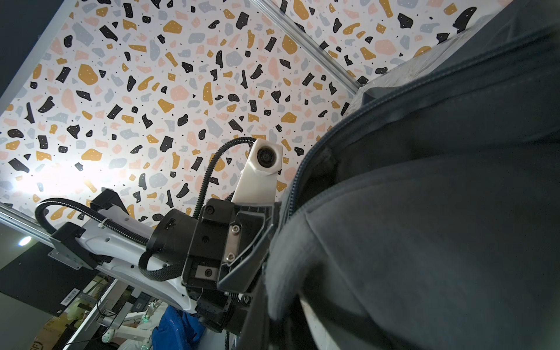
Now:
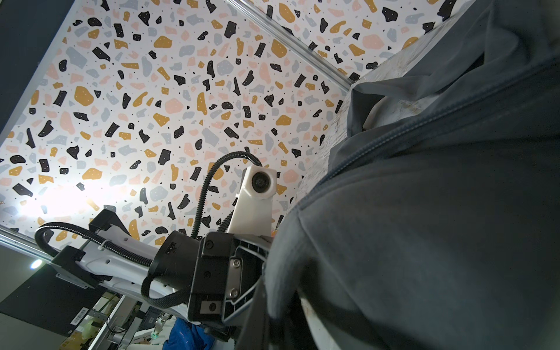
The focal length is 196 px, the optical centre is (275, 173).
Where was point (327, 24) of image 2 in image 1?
[341, 25]
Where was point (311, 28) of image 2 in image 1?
[324, 27]
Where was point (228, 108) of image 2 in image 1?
[234, 101]
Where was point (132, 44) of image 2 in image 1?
[141, 26]
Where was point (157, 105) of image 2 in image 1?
[163, 91]
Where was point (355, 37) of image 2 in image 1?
[368, 40]
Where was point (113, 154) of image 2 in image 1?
[114, 136]
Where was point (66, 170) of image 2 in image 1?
[65, 148]
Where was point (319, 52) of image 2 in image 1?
[329, 52]
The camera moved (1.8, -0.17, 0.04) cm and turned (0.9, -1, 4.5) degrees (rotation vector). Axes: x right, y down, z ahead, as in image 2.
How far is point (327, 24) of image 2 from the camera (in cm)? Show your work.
Same point in image 1: (341, 25)
Lens distortion: small, but non-square pixels can throw off triangulation
Estimated depth ~ 60.1 cm
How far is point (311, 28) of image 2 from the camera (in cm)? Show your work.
Same point in image 1: (324, 27)
Lens distortion: small, but non-square pixels can throw off triangulation
Estimated depth ~ 64.5 cm
